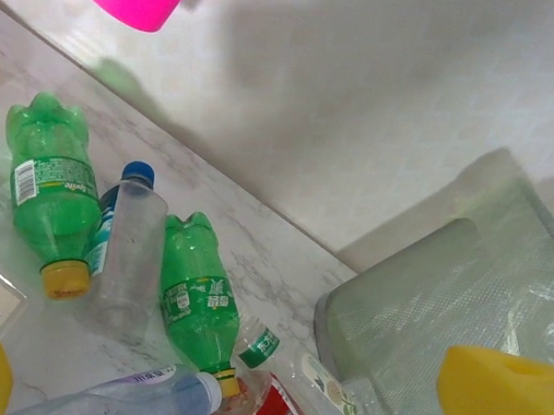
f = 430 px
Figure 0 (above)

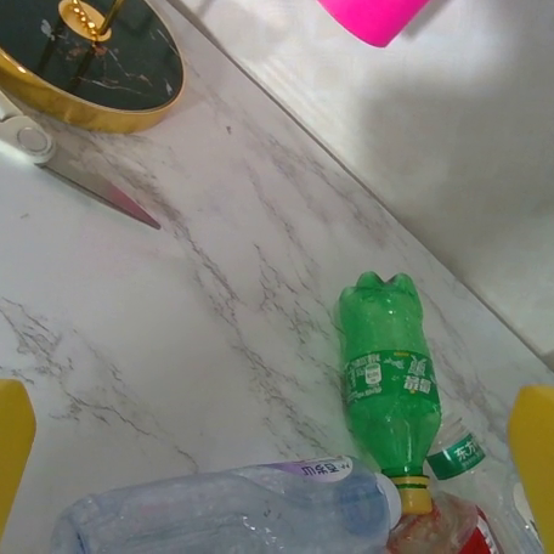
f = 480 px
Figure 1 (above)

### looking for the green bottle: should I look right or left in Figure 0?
Left.

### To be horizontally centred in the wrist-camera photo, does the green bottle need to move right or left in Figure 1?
Left.

